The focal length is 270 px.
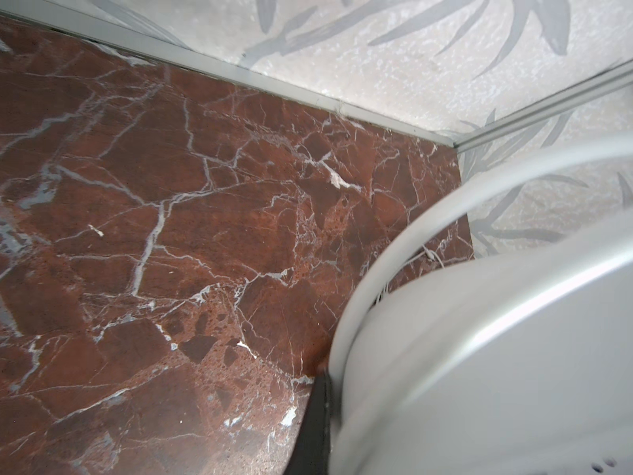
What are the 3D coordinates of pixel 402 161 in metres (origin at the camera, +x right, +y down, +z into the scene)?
(0.170, -0.140, 0.513)

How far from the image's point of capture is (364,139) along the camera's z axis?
454 millimetres

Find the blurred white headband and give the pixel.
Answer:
(549,160)

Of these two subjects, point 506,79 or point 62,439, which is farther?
point 506,79

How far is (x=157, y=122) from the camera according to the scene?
0.895 feet

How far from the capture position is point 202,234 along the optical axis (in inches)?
11.11

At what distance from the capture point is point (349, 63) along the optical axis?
0.38 m

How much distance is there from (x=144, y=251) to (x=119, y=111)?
122 millimetres

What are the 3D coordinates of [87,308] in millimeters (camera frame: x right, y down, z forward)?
(-181, 53, 225)

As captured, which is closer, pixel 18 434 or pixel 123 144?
pixel 18 434

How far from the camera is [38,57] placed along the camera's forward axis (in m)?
0.23

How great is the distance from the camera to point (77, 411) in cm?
21.4

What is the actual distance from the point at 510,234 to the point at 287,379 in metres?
0.65

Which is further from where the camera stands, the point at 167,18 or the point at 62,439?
the point at 167,18

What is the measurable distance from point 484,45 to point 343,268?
0.38 meters

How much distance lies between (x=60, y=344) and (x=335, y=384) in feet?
0.77

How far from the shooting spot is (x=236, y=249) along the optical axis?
0.988ft

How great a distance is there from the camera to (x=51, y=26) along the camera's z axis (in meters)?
0.24
